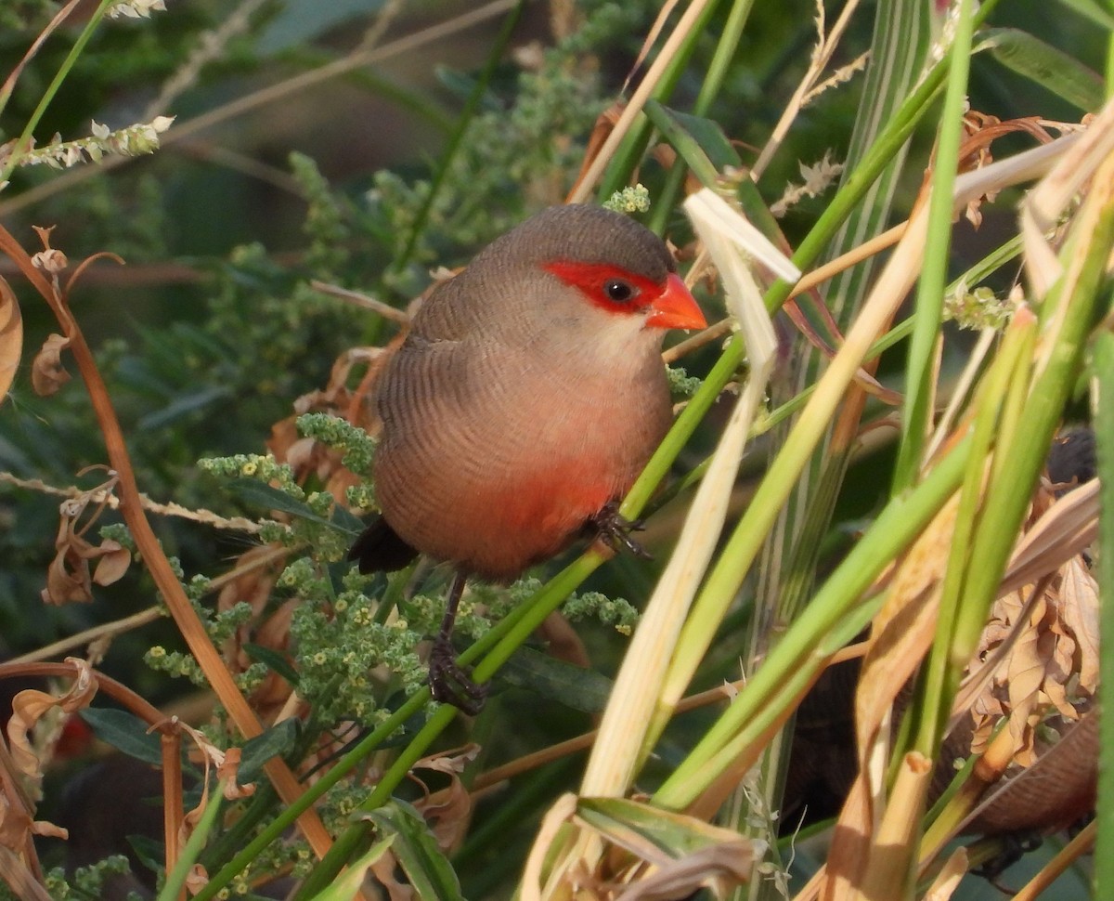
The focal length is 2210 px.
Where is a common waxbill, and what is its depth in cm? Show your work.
Pixel: (523, 405)
Edges: (433, 695), (625, 217)
Size in pixels = sqrt((625 - 433)^2 + (695 - 217)^2) = 515 px
True size ≈ 7.2 cm
Distance from the camera = focal length * true size / size in pixels = 2210 * 7.2 / 515 = 30.9 cm
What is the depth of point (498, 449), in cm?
30.0
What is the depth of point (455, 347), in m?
0.315
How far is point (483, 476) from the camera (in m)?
0.302
